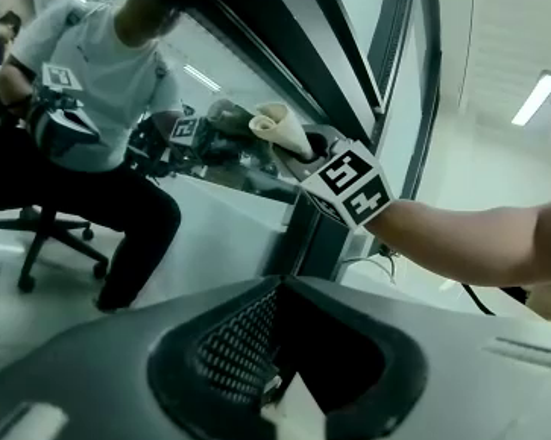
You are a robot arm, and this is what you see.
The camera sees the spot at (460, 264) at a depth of 26.6 cm.
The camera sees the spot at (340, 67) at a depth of 32.9 cm.
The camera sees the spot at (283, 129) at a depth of 29.4 cm.
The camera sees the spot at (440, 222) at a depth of 27.1 cm.
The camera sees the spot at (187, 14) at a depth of 24.9 cm.
